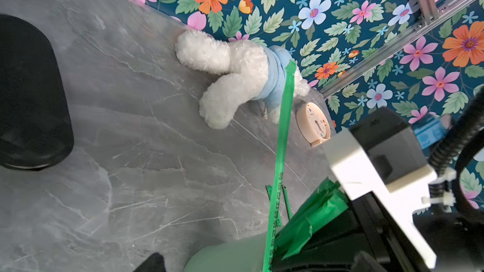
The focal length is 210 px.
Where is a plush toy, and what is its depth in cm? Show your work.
Location: (251, 64)
Opposite edges: (219, 128), (235, 40)
Size in the image = √((235 - 219)² + (128 - 40)²) = 89 px
Real size ≈ 16.9 cm
Depth = focal length × real size / size in the image = 210 × 16.9 / 89 = 39.9 cm
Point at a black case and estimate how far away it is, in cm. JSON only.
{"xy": [25, 118], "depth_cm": 20.4}
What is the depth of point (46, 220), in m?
0.211
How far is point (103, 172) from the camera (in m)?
0.259
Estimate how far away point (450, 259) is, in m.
0.136
